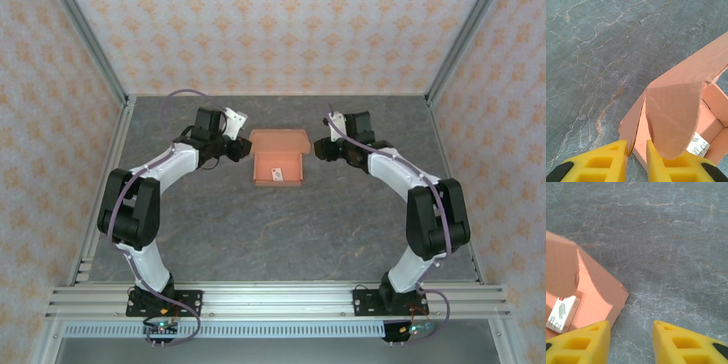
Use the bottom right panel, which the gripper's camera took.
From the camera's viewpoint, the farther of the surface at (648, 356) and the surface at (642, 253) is the surface at (642, 253).
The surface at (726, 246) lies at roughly 0.222 metres from the camera.
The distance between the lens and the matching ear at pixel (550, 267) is 0.081 metres.
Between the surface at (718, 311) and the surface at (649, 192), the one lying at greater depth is the surface at (649, 192).
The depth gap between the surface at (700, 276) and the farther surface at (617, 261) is 0.034 metres.
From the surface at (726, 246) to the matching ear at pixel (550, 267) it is 0.231 metres.
